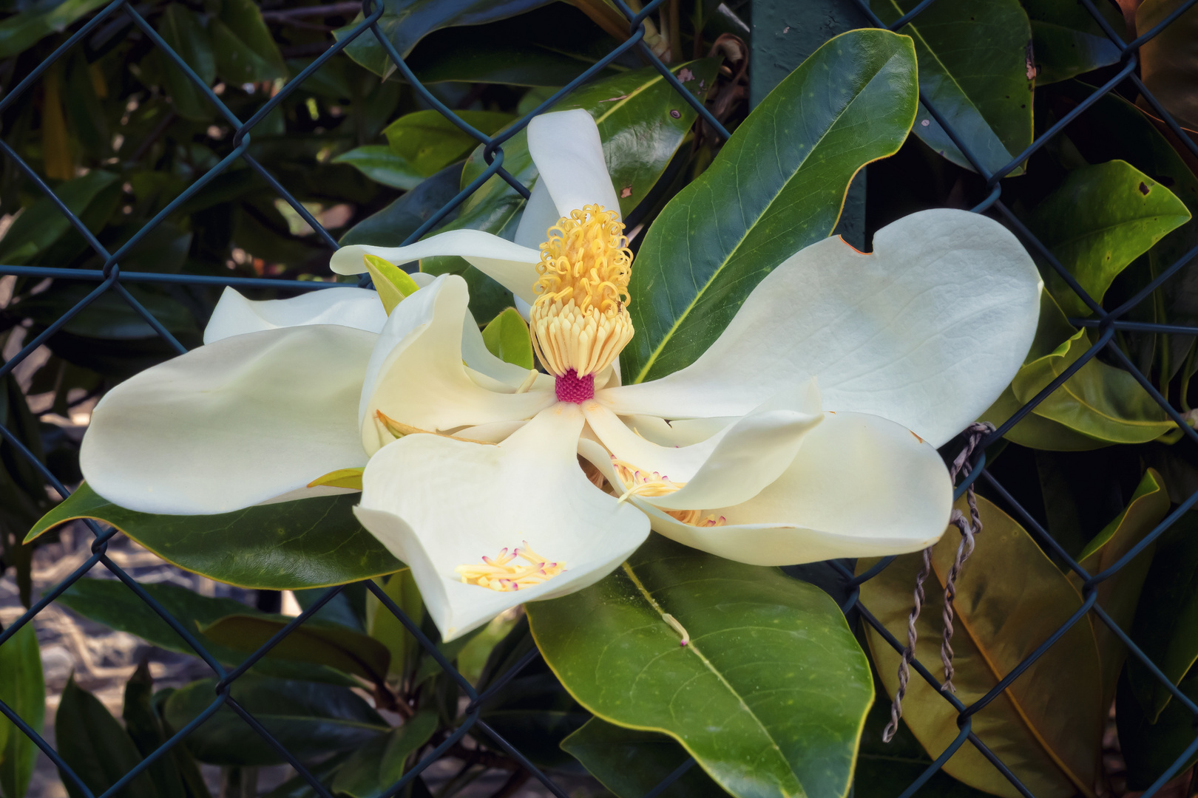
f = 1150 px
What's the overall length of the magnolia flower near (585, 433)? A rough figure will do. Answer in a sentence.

Tip to tip, the magnolia flower near (585, 433) measures about 24 cm.

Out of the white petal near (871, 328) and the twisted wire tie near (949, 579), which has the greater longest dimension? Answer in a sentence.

Comparing the white petal near (871, 328) with the twisted wire tie near (949, 579) by longest dimension, the larger is the white petal.

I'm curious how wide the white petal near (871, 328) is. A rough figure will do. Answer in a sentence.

The width of the white petal near (871, 328) is 6 cm.

